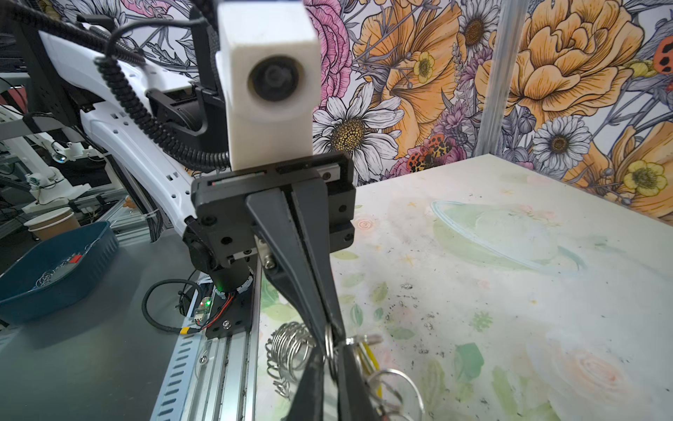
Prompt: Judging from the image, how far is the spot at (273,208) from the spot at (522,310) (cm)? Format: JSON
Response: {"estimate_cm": 37.5}

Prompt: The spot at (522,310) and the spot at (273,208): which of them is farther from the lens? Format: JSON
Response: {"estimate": "spot at (522,310)"}

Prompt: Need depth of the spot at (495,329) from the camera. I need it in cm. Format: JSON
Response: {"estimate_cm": 31.0}

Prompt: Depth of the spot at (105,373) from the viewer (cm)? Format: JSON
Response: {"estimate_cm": 34.8}

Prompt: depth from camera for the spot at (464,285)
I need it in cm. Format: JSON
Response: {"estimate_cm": 37.0}

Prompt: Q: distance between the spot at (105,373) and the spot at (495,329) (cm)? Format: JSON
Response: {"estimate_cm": 55.7}

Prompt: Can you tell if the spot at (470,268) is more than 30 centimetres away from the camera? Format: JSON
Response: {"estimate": true}

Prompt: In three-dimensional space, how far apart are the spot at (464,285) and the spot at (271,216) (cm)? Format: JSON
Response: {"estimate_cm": 35.8}

